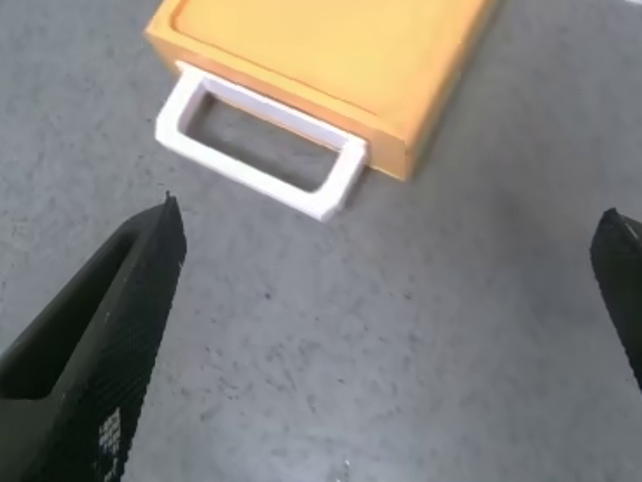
depth from camera for the drawer at (x=330, y=27)
Answer in a sentence.
Along the camera's viewing axis, the drawer at (x=330, y=27) is 0.37 m out.
Depth estimate for the surface at (x=245, y=147), please. Answer in a sentence.
Seen from the camera, the surface at (x=245, y=147) lies at a depth of 0.44 m.
Depth of the surface at (x=489, y=388) from the viewer? Answer in a sentence.
The surface at (x=489, y=388) lies at roughly 0.37 m from the camera.
